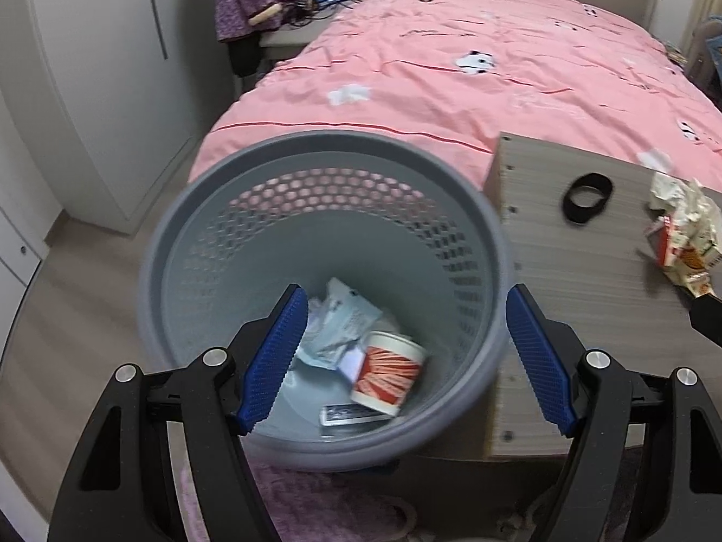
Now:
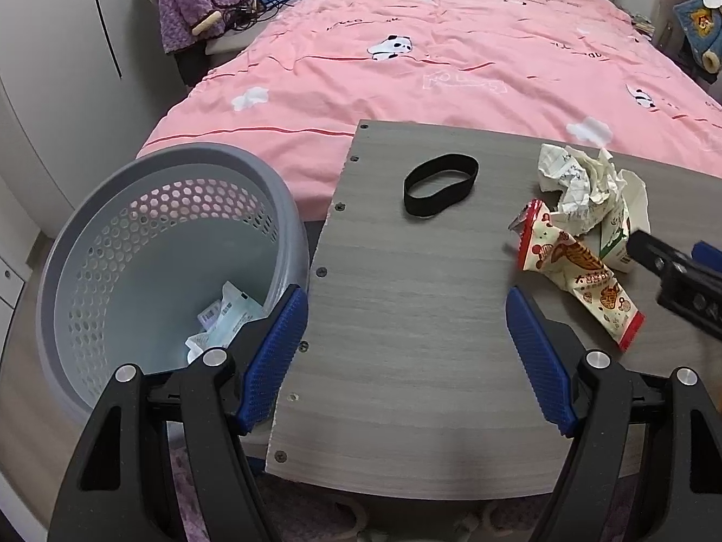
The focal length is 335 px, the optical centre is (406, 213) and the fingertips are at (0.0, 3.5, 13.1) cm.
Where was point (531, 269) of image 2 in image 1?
[669, 266]
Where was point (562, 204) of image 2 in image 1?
[675, 219]
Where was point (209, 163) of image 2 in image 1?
[360, 152]
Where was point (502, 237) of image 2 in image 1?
[634, 243]
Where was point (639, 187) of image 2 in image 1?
[715, 210]
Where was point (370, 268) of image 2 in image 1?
[550, 263]
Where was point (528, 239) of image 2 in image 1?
[667, 243]
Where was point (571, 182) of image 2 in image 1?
[678, 203]
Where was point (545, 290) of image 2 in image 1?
[665, 284]
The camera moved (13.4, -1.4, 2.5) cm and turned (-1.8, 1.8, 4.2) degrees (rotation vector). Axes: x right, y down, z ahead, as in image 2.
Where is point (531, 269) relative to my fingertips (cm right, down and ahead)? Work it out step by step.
Same point in image 1: (669, 266)
Lens distortion: too large to triangulate
Depth by eye ≈ 19.1 cm
Right of the camera ≈ 7.5 cm
Down from the camera ≈ 3.4 cm
Offset = (right, down, depth) - fingertips = (7.5, 3.4, 19.1) - (0.0, 3.5, 13.1) = (7.5, -0.1, 6.0) cm
Would the fingertips close on that exact spot? no
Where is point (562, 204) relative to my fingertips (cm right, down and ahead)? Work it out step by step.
Same point in image 1: (675, 219)
Lens distortion: too large to triangulate
Depth by eye ≈ 23.4 cm
Right of the camera ≈ 11.8 cm
Down from the camera ≈ -0.7 cm
Offset = (right, down, depth) - fingertips = (11.8, -0.7, 23.4) - (0.0, 3.5, 13.1) = (11.8, -4.2, 10.3) cm
Would the fingertips close on that exact spot? no
